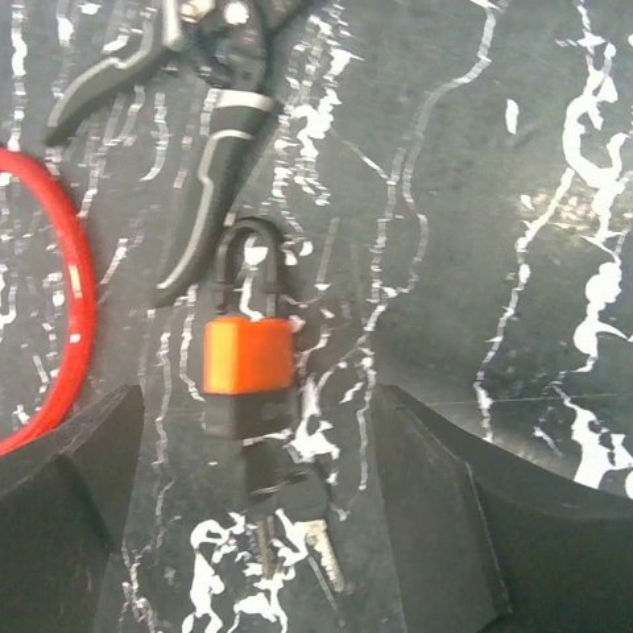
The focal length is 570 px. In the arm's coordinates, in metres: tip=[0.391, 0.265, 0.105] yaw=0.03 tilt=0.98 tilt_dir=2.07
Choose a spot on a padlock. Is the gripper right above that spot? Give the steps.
Padlock: pixel (245, 360)
Where the gripper would land: (361, 360)
Gap right in the picture ~ -0.028 m
Gap up in the picture ~ 0.002 m
Picture right, in the arm's axes = (cos(yaw), sin(yaw)) = (cos(0.03), sin(0.03)) = (1.000, 0.030)
Picture up, in the arm's axes = (-sin(yaw), cos(yaw)) = (-0.030, 1.000)
Move = gap right * picture right + gap up * picture up = -0.028 * (1.000, 0.030) + 0.002 * (-0.030, 1.000) = (-0.028, 0.001) m
Goal = tip + move = (0.391, 0.265) + (-0.028, 0.001) = (0.363, 0.266) m
Length of the move = sqrt((-0.028)**2 + 0.001**2) = 0.028 m
Lined up (within 0.02 m)? 0.028 >= 0.02, so no
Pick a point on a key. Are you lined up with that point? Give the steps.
Key: pixel (284, 492)
Where the gripper would land: (361, 360)
Gap right in the picture ~ -0.037 m
Gap up in the picture ~ -0.059 m
Picture right, in the arm's axes = (cos(yaw), sin(yaw)) = (cos(0.03), sin(0.03)) = (1.000, 0.030)
Picture up, in the arm's axes = (-sin(yaw), cos(yaw)) = (-0.030, 1.000)
Move = gap right * picture right + gap up * picture up = -0.037 * (1.000, 0.030) + (-0.059) * (-0.030, 1.000) = (-0.035, -0.060) m
Goal = tip + move = (0.391, 0.265) + (-0.035, -0.060) = (0.356, 0.205) m
Length of the move = sqrt((-0.035)**2 + (-0.060)**2) = 0.069 m
Lined up (within 0.02 m)? 0.069 >= 0.02, so no
